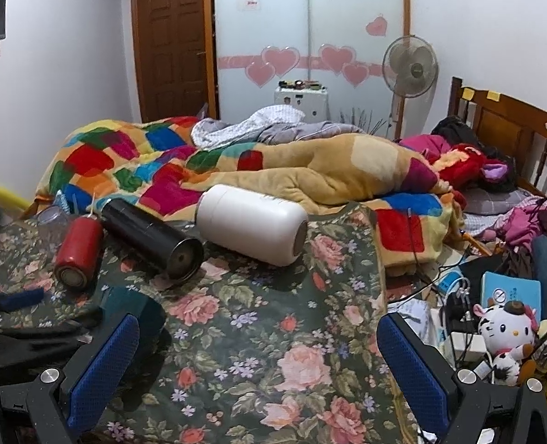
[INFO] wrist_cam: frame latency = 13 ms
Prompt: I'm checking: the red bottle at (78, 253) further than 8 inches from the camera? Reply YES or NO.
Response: YES

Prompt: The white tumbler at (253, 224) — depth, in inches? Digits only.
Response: 13.4

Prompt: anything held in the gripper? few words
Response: No, nothing held.

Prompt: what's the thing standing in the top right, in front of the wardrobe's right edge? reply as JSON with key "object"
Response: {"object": "fan"}

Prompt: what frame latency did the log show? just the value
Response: 13 ms

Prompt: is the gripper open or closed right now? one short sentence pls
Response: The gripper is open.

